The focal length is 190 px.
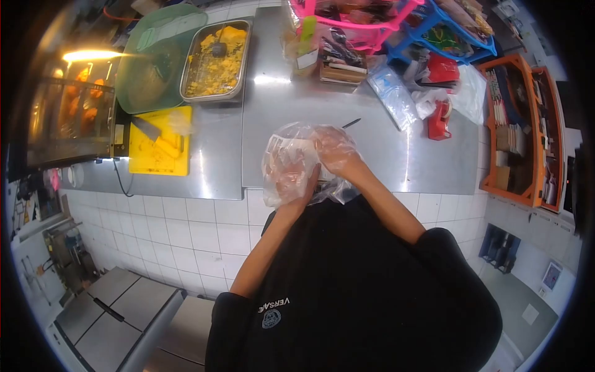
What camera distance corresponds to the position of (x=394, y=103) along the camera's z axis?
0.522 metres

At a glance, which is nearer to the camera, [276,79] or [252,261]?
[252,261]

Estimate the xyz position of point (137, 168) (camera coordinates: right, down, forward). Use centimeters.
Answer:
(-67.4, -9.0, 58.3)

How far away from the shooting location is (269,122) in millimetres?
603

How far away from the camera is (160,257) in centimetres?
160.6

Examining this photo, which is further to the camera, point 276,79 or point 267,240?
point 276,79

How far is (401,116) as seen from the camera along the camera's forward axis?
0.534m

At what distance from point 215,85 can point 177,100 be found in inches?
6.08

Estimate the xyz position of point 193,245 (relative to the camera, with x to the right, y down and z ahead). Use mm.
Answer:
(-992, 527, 1567)

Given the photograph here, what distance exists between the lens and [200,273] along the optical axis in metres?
1.632

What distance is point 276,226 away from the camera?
0.422 metres

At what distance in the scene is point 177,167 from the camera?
0.587 meters

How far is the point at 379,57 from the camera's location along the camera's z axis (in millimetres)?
467

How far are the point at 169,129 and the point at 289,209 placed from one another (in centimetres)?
51.8

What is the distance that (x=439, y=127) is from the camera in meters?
0.495

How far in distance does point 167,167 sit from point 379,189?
2.268 ft

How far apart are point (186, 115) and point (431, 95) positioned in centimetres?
83.6

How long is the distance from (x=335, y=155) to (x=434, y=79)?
47.8 centimetres

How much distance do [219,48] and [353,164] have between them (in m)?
0.534

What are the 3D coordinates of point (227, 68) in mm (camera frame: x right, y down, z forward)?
(-223, -391, 491)
